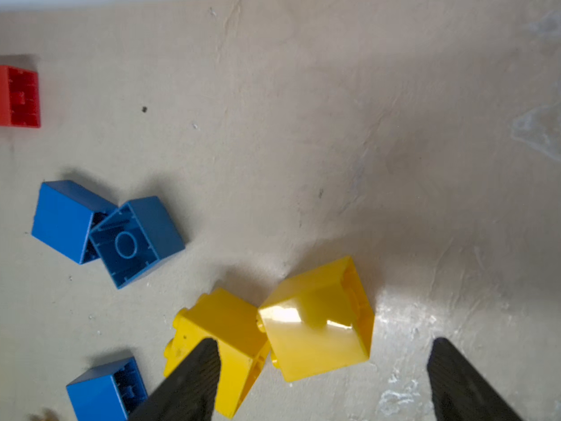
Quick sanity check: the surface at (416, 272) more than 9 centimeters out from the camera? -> Yep.
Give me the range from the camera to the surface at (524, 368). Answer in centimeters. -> 12.5 centimeters.
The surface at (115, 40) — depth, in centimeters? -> 17.7 centimeters.
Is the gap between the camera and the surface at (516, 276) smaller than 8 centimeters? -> Nope.
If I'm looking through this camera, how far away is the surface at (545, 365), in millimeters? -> 122 millimeters.
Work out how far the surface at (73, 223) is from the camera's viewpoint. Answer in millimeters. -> 187 millimeters.
